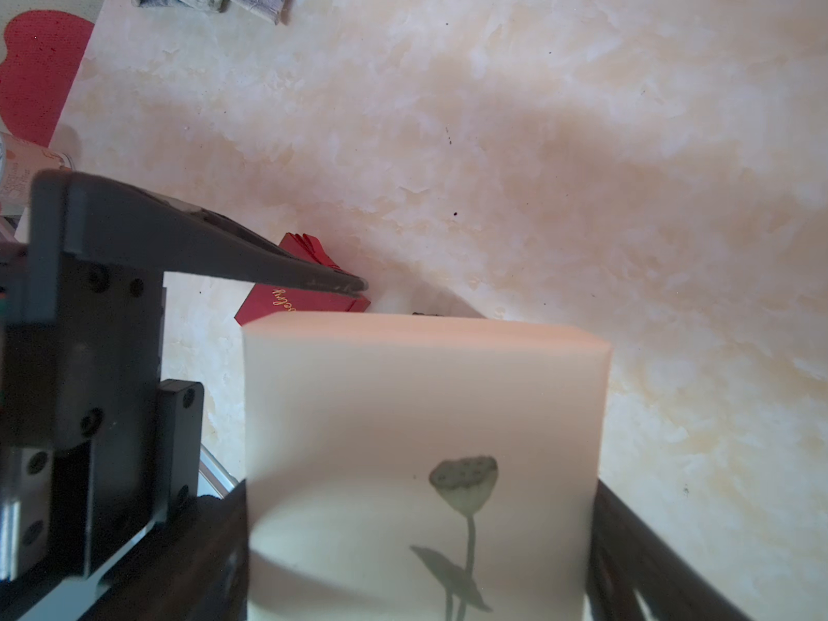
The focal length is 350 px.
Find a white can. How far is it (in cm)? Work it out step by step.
Location: (6, 160)
Endpoints: (6, 201), (28, 142)
Size in the image = √((28 - 6)² + (201 - 142)²) = 63 px
Real size ≈ 6.9 cm
Distance = focal length · real size / size in the image = 350 · 6.9 / 63 = 38.3 cm
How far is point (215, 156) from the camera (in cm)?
36.1
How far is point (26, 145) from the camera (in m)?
0.402
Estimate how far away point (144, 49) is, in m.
0.410
